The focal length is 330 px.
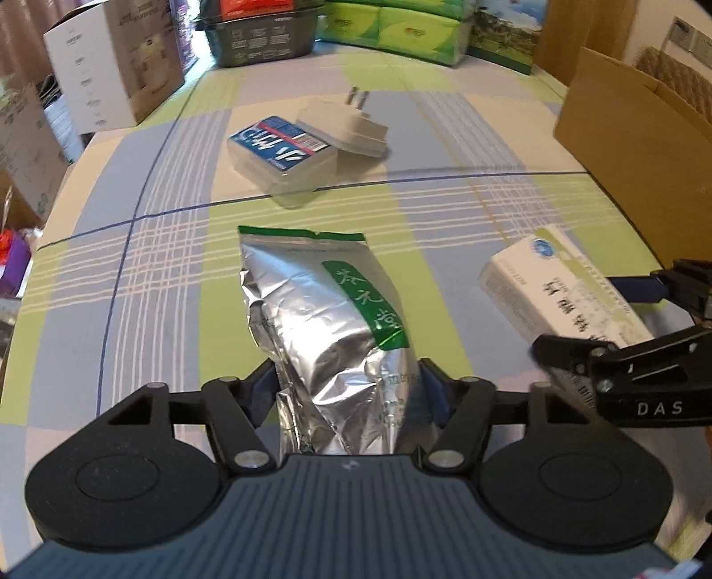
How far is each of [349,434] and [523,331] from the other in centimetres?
12.6

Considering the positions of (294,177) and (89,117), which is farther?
(89,117)

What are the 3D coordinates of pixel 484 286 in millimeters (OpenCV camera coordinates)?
(86, 2, 200)

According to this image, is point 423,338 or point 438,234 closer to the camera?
point 423,338

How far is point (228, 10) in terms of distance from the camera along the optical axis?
327 mm

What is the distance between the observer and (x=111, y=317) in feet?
0.613

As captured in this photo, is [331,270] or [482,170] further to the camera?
[482,170]

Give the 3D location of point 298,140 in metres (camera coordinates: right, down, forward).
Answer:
(-0.040, -0.110, 0.238)

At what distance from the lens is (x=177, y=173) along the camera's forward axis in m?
0.269

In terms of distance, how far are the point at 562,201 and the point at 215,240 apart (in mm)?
303

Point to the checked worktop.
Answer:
(445, 223)

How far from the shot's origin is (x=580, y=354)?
0.434ft

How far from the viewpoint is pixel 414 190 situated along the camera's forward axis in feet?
0.841

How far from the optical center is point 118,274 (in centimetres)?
20.7

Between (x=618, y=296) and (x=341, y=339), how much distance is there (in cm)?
18.8

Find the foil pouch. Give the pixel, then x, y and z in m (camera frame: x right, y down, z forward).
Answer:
(329,321), at (-0.008, 0.015, 0.133)

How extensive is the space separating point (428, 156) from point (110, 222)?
29.5 cm

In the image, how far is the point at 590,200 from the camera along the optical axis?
26.4 cm

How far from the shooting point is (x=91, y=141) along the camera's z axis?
0.319 m
